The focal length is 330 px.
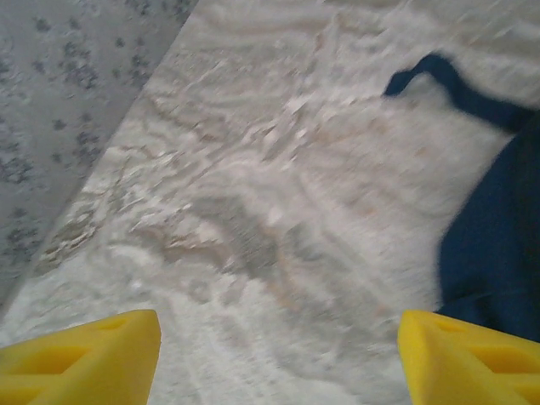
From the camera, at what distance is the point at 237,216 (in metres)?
0.25

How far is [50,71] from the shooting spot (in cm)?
33.4

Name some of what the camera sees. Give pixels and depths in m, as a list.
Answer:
- thin blue strap (448, 80): 0.271 m

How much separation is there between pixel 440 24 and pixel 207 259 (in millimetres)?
290

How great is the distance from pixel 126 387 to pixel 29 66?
0.35 m

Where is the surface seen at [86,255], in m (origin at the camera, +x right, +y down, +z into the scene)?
(-0.145, 0.042, 0.260)

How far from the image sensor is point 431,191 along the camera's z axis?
0.23m

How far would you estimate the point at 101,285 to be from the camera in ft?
0.81

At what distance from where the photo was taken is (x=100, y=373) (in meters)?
0.06

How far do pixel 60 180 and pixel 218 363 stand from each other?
0.717 feet

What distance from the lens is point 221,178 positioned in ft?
0.88

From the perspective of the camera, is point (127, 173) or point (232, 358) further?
point (127, 173)

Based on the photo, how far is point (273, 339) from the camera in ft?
0.69

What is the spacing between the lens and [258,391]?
7.77 inches

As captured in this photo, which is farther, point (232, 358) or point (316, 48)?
point (316, 48)

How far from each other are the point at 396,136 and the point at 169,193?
185mm

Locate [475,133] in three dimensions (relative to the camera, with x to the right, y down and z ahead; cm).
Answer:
(15.3, -5.1, 24.6)

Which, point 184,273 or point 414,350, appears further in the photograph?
point 184,273
